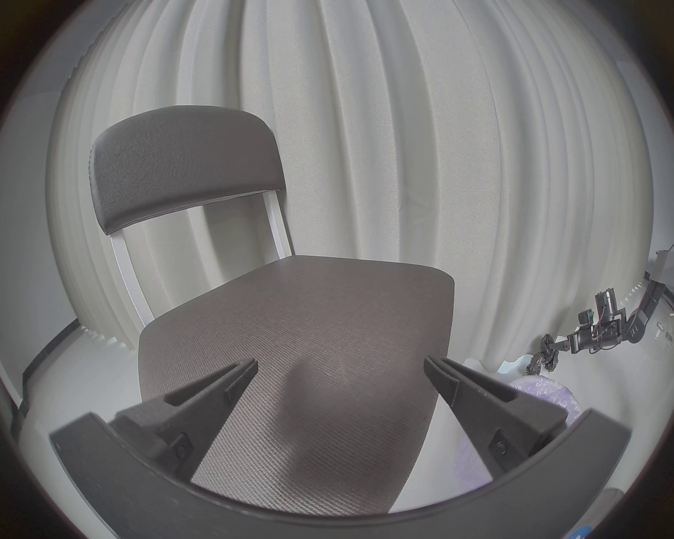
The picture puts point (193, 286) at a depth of forty-six centimetres.
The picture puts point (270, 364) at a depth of thirteen centimetres.
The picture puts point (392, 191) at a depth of twenty-nine centimetres.
